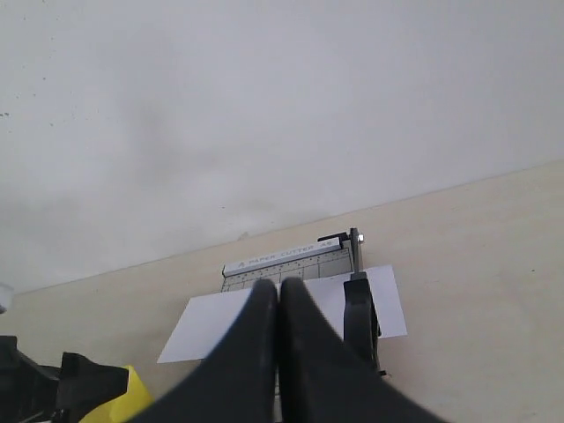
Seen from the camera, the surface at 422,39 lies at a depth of 0.584 m.
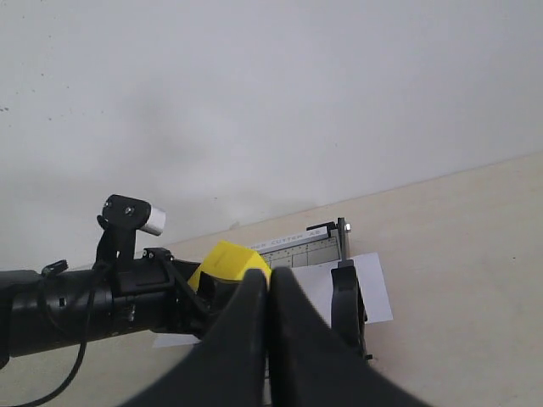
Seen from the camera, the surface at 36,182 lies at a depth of 0.745 m.
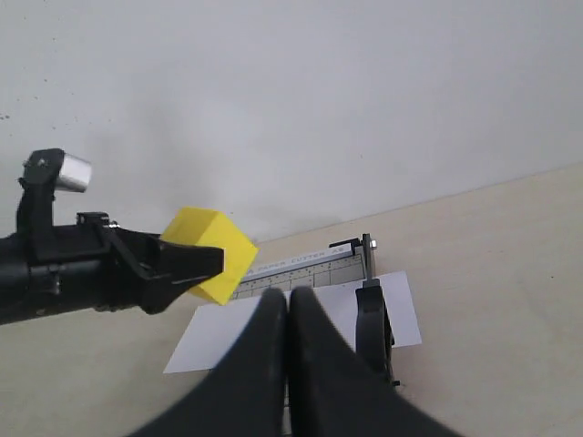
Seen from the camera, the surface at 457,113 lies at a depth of 0.626 m.
